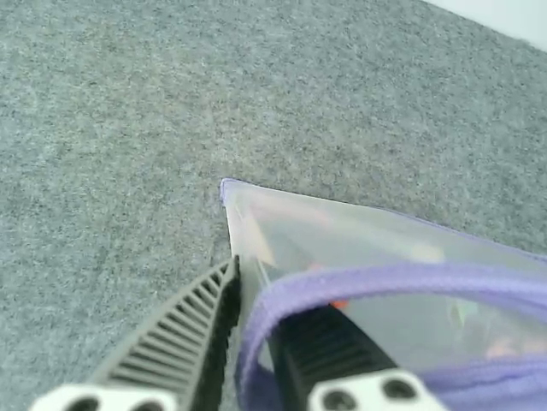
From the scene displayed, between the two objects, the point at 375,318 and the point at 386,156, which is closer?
the point at 375,318

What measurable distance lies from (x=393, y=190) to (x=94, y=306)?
9.53 inches

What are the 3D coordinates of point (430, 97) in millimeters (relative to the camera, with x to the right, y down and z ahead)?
(151, -103, 370)

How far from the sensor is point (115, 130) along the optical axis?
0.956 feet

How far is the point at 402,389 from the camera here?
0.245ft

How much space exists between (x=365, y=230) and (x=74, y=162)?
0.22 m

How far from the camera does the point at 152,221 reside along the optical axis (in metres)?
0.27

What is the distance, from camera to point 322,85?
1.141ft

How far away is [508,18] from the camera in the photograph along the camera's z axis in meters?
0.42

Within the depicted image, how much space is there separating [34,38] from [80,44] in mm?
35

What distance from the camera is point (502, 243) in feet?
1.09

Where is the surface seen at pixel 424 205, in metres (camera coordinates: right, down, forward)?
(0.129, 0.000, 0.327)

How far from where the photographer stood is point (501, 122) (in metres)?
0.38

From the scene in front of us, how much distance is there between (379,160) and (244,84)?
133mm

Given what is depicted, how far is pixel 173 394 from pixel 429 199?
0.30m

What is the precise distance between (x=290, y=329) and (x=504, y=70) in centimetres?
42.3

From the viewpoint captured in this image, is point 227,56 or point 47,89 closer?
point 47,89

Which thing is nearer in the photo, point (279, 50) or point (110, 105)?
point (110, 105)

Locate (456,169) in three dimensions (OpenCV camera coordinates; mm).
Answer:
(166, -32, 347)

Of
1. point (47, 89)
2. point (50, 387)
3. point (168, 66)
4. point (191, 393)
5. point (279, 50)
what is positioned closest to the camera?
point (191, 393)

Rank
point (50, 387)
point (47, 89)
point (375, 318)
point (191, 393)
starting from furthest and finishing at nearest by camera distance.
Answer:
point (47, 89), point (375, 318), point (50, 387), point (191, 393)

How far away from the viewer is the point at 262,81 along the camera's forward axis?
33.5cm

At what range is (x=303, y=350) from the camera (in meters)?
0.09
